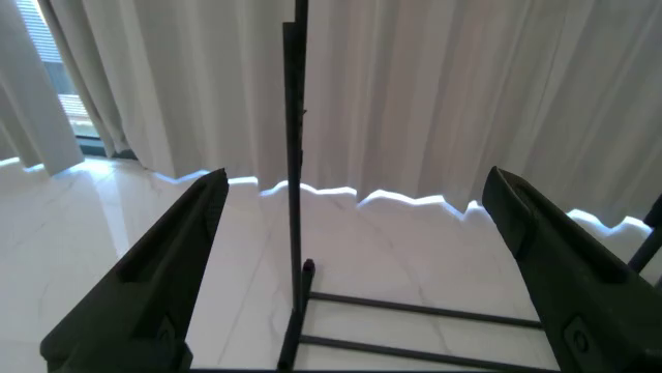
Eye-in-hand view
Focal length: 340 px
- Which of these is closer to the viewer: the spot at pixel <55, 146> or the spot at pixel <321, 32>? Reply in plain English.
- Between the spot at pixel <55, 146> and the spot at pixel <321, 32>, the one that comes first in depth is the spot at pixel <321, 32>.
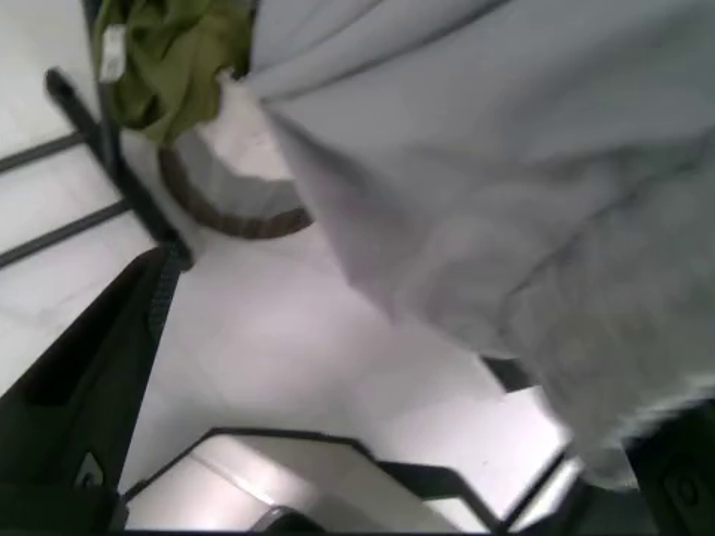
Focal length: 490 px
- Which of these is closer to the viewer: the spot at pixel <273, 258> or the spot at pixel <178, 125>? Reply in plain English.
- Between the spot at pixel <273, 258> and the spot at pixel <178, 125>, the one that comes first in depth is the spot at pixel <178, 125>.
